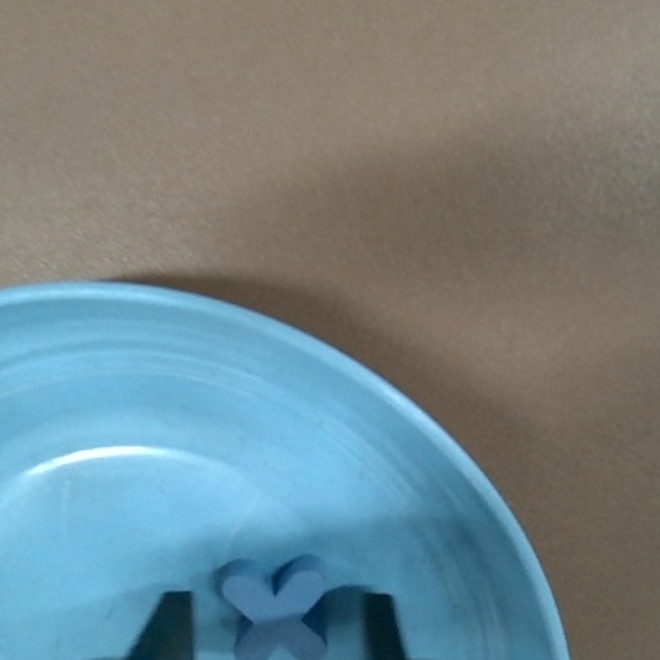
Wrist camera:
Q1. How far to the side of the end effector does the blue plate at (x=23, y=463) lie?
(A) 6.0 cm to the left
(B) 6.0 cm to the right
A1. (A) 6.0 cm to the left

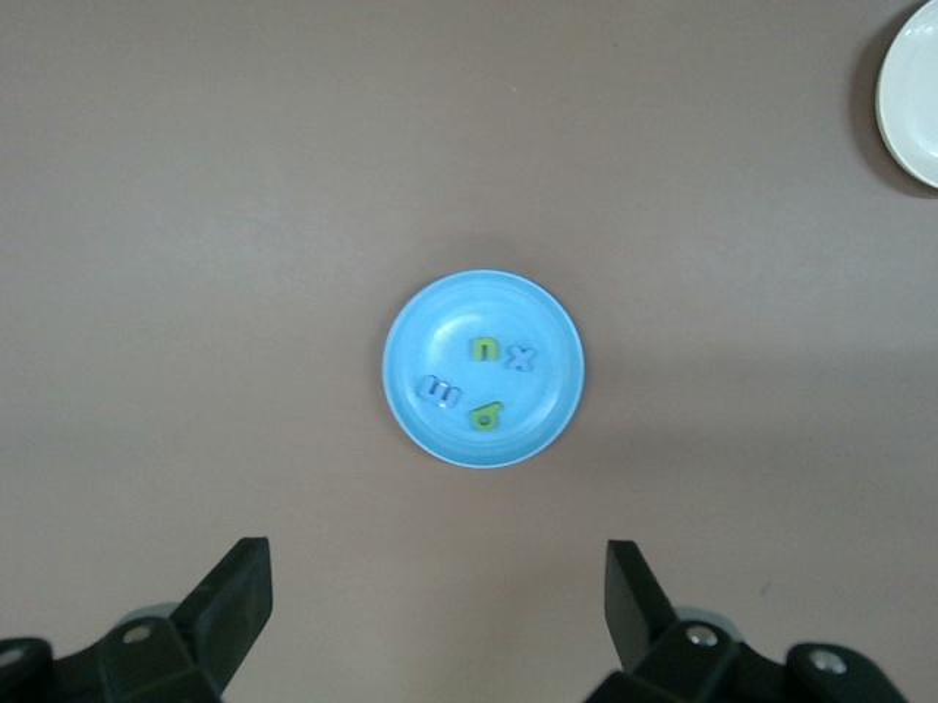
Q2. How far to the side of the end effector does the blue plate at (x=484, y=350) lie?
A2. 2.0 cm to the right

